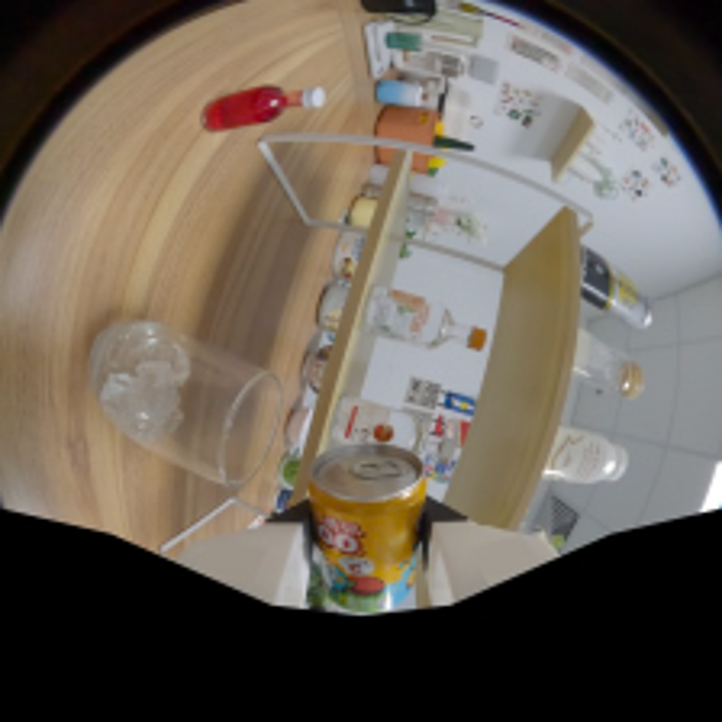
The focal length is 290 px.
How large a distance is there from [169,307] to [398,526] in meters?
0.233

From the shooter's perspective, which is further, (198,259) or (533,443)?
(198,259)

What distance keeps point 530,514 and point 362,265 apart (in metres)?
2.633

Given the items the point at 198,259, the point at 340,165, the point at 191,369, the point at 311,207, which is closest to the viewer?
the point at 191,369

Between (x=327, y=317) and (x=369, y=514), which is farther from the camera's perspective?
(x=327, y=317)

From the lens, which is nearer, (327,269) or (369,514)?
(369,514)

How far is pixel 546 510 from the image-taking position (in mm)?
1750

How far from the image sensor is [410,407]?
1.991 m

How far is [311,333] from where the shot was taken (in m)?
0.615

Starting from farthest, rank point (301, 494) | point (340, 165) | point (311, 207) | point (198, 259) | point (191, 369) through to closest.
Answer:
point (340, 165)
point (311, 207)
point (198, 259)
point (301, 494)
point (191, 369)

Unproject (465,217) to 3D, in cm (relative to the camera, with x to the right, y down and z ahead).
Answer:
(55.4, -77.3, 127.9)

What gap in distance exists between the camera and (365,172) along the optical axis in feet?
1.995

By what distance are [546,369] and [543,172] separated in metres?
1.125

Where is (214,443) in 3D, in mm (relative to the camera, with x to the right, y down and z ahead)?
(-60, 33, 101)

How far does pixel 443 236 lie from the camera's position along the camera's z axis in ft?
5.444

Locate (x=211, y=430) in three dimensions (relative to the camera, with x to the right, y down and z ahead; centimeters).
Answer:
(-6.1, 2.8, 10.1)

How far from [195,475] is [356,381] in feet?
0.776

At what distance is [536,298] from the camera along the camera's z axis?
0.794 ft

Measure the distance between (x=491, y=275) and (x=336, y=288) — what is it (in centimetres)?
180.6

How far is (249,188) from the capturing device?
0.792ft

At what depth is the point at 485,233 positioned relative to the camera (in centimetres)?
126.6

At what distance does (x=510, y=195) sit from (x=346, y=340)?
1330 mm

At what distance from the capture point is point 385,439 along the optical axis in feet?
0.651
